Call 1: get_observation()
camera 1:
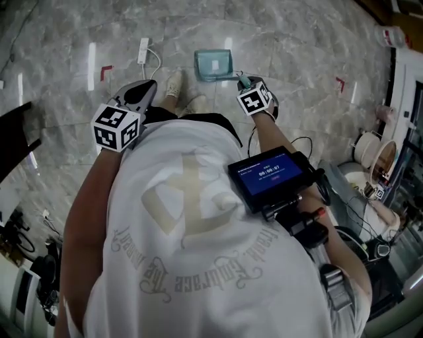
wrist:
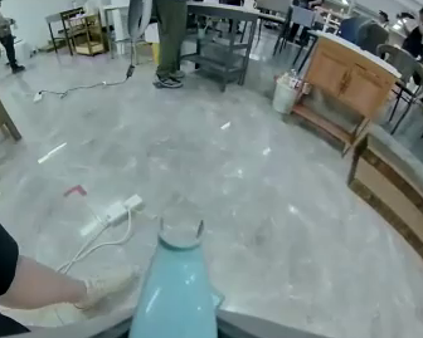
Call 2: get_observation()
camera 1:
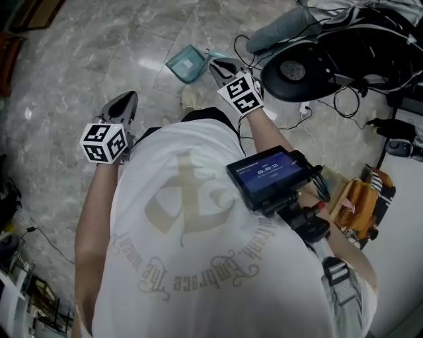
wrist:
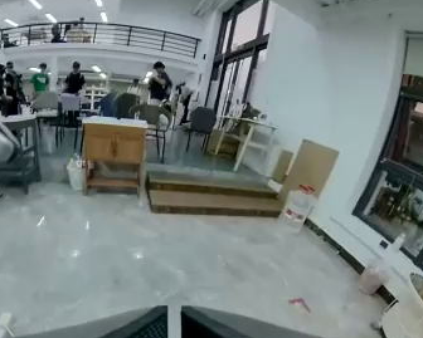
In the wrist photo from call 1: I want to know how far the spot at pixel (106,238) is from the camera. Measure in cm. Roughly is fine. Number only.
74
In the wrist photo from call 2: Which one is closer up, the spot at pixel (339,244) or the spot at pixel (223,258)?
spot at pixel (223,258)
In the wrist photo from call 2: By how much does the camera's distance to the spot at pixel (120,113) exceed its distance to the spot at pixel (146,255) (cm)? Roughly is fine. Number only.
117
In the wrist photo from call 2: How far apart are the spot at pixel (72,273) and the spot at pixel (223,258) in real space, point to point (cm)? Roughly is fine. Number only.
108
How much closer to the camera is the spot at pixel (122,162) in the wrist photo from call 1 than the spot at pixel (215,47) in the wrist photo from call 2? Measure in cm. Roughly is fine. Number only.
609
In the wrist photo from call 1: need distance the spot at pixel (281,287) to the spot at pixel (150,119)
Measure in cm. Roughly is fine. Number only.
144
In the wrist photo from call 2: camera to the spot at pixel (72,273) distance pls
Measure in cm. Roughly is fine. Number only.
81
